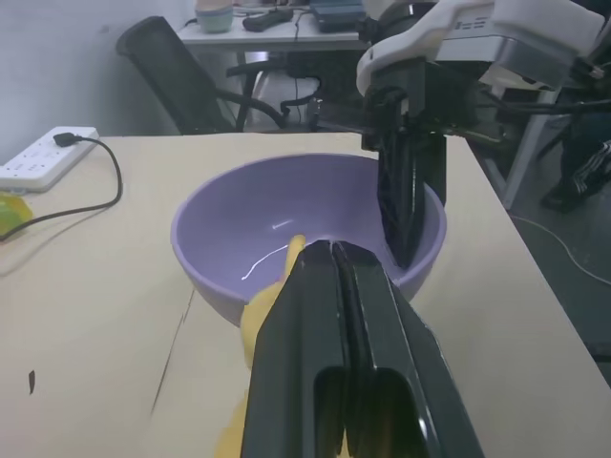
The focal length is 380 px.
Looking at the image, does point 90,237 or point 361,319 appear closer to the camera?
point 361,319

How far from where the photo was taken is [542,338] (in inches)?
13.41

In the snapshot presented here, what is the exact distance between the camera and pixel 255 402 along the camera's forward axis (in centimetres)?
5.7

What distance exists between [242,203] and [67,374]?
0.24m

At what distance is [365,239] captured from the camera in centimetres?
23.7

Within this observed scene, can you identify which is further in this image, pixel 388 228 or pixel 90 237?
pixel 90 237

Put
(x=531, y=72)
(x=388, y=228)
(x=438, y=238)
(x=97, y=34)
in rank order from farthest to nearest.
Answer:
(x=97, y=34), (x=388, y=228), (x=438, y=238), (x=531, y=72)

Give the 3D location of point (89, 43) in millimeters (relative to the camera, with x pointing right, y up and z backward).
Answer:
(-467, 407, -816)

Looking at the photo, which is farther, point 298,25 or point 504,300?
point 298,25

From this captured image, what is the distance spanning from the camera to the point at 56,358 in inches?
13.76

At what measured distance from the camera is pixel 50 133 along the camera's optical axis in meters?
0.67

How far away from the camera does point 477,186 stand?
1.726 ft

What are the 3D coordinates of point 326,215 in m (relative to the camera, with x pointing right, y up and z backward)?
(0.015, 0.010, -0.252)

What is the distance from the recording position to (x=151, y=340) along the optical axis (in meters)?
0.36

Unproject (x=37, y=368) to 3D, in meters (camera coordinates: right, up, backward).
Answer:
(-0.244, -0.127, -0.343)

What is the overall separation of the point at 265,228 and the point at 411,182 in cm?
9.9

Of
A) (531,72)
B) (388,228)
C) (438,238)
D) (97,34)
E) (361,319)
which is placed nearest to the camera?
(361,319)

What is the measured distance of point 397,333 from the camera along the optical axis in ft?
0.20

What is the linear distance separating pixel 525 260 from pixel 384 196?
0.27 metres

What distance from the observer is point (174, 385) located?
1.064ft

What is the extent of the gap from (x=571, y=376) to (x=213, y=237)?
313 mm

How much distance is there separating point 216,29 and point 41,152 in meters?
0.87

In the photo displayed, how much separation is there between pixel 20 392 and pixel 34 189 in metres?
0.35
